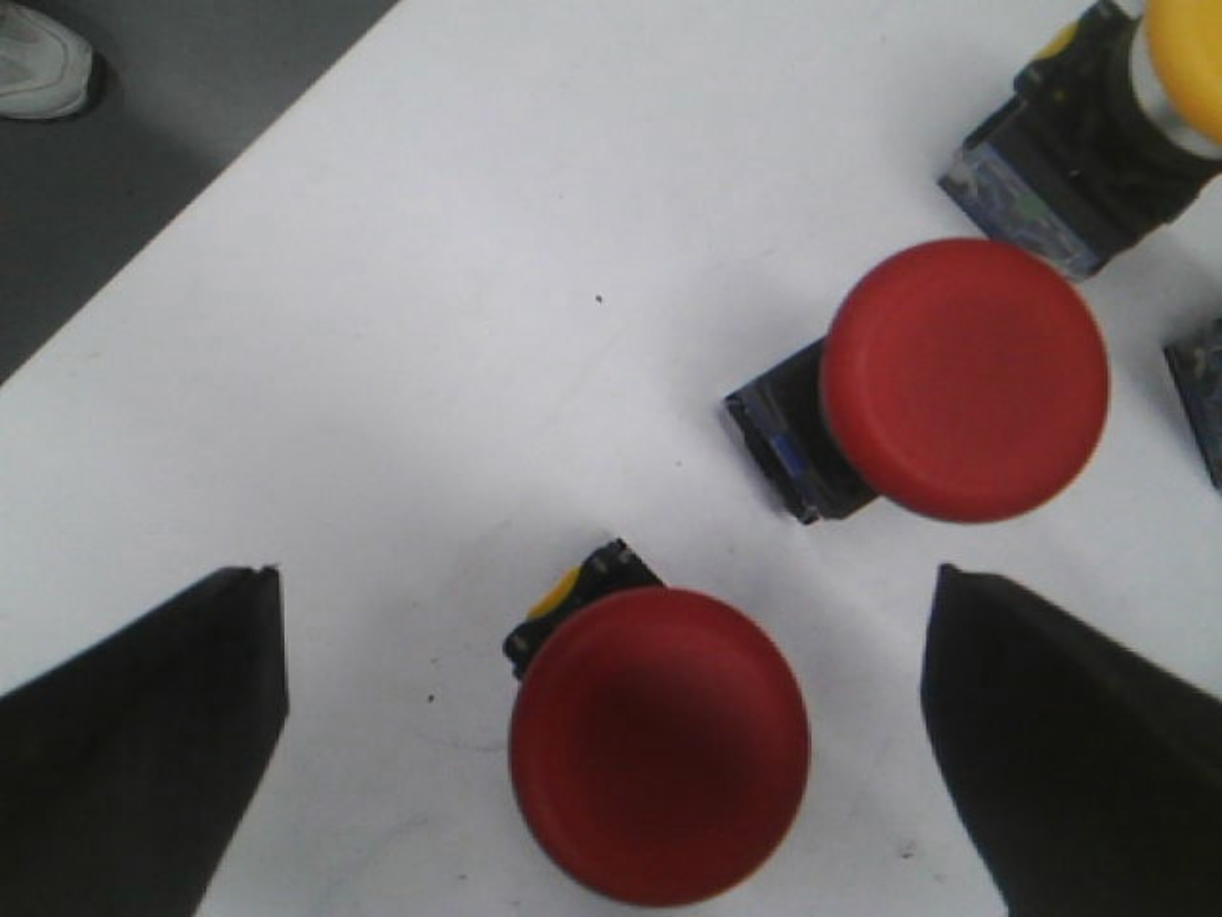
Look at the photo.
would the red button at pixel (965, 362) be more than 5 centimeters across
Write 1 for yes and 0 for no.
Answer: 0
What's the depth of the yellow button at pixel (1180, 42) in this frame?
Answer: Around 13.2 centimeters.
